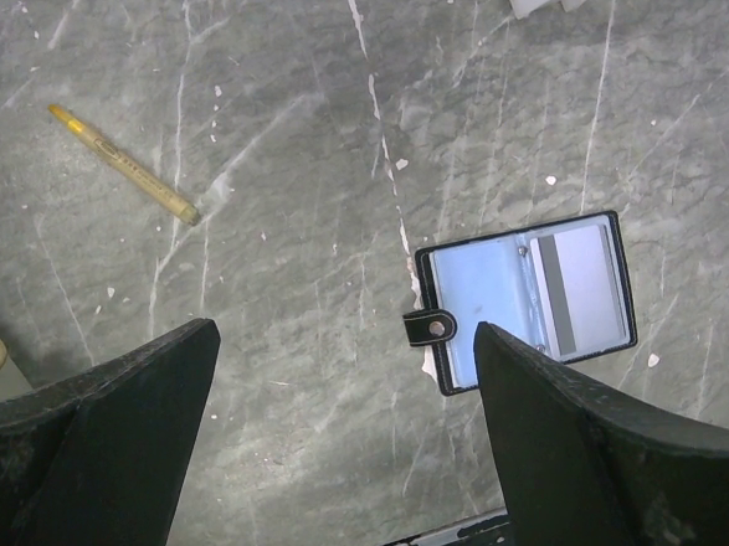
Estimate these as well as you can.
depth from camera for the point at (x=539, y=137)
0.352 m.
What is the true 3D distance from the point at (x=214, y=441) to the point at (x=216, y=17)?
0.274 m.
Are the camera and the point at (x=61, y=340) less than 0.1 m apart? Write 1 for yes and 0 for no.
0
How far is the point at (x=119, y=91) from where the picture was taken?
0.302 m.
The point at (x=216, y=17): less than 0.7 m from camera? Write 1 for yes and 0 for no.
1
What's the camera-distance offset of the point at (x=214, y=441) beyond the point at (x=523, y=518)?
0.209 m.
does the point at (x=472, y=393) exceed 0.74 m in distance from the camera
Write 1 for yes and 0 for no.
0
